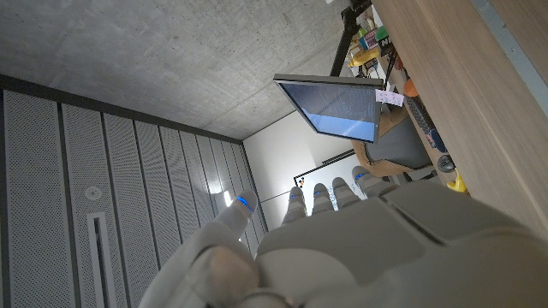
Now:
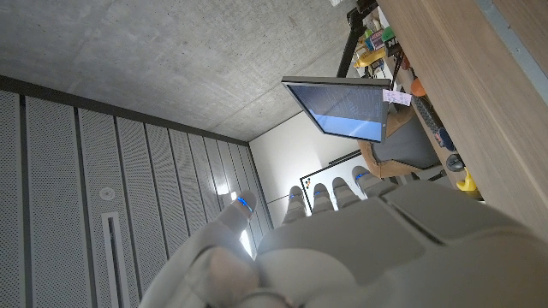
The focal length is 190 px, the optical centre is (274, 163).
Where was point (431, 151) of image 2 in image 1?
[422, 152]
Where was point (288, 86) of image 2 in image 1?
[280, 85]
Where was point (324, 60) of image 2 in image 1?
[319, 58]
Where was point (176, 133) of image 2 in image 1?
[167, 130]
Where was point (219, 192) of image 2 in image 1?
[212, 192]
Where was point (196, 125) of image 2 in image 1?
[188, 122]
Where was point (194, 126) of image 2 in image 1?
[186, 123]
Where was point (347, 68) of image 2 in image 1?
[340, 67]
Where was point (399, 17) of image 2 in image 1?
[392, 15]
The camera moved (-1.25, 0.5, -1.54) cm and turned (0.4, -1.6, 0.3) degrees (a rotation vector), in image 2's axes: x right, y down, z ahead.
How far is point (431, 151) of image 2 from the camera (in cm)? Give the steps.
Match in image 1: (422, 152)
Lens distortion: small
Corrected for the turn = (422, 152) rotated by (-0.4, 1.6, -0.3) degrees = (431, 152)
Parallax in y = 152 − 151 = 1 px, too small to triangulate
Depth by eye ≈ 149.2 cm
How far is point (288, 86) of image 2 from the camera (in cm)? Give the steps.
Match in image 1: (280, 85)
Lens distortion: small, but non-square pixels can throw off triangulation
Depth by eye ≈ 75.0 cm
